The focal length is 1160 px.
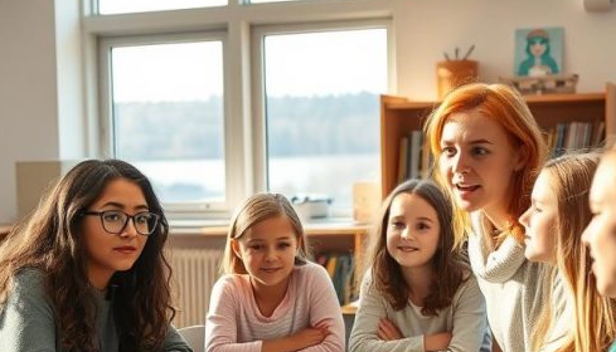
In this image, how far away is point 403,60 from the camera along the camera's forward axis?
6024 mm

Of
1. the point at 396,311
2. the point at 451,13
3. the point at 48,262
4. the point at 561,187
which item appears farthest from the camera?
the point at 451,13

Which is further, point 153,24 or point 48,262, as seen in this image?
point 153,24

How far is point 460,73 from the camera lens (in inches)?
226

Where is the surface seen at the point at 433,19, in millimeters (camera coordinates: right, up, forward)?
(635, 792, 5989)

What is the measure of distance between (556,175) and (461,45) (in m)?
3.88

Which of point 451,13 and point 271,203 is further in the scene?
point 451,13

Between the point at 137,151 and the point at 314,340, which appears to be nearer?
the point at 314,340

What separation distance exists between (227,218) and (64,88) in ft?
3.84

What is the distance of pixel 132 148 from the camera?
267 inches

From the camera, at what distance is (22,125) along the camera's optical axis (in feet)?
21.3

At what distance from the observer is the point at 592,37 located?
227 inches

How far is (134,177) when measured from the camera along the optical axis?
2.64 meters

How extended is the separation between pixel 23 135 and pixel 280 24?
5.18ft

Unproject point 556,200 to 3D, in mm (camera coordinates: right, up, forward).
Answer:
(443, -45, 2109)

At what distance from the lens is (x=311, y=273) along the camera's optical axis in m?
3.11

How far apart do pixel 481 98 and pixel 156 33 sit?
420 cm

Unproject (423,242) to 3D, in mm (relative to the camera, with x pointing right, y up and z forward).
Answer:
(295, -170, 2975)

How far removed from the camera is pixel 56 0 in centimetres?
640

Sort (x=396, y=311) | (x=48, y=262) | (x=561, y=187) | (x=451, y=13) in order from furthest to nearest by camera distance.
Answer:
(x=451, y=13) → (x=396, y=311) → (x=48, y=262) → (x=561, y=187)

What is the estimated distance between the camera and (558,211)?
2096mm

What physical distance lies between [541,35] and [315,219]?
1472 mm

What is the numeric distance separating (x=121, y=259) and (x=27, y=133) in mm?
4118
